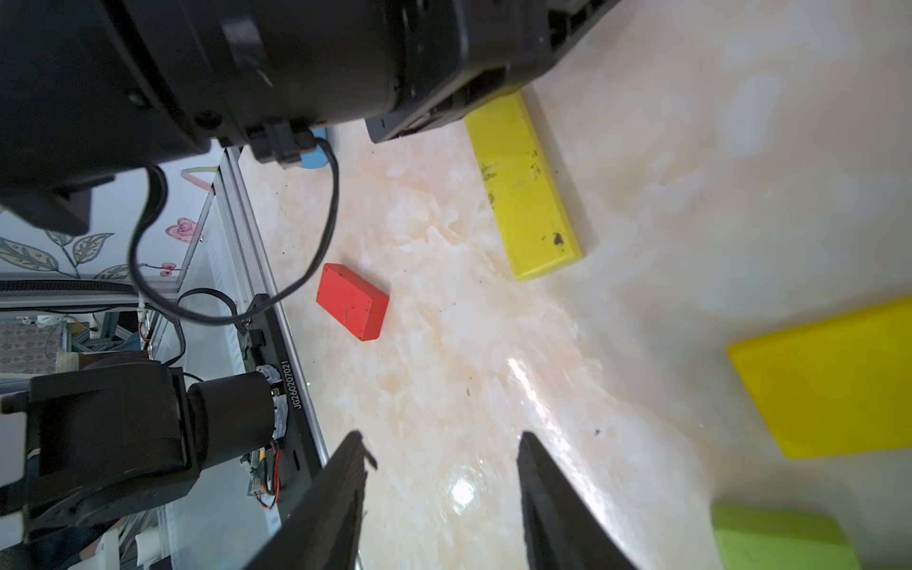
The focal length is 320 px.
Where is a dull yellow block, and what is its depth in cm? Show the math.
Pixel: (530, 214)
Edges: (488, 198), (551, 175)
Apparent size = √((551 - 488)² + (198 - 175)²) = 67 px
Actual size ≈ 3.0 cm
Depth = focal length · actual size / apparent size = 320 · 3.0 / 67 = 14.3 cm
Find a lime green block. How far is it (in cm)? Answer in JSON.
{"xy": [761, 539], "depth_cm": 9.2}
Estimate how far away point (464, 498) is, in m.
0.17
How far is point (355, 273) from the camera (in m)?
0.24
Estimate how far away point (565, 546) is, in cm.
6.2
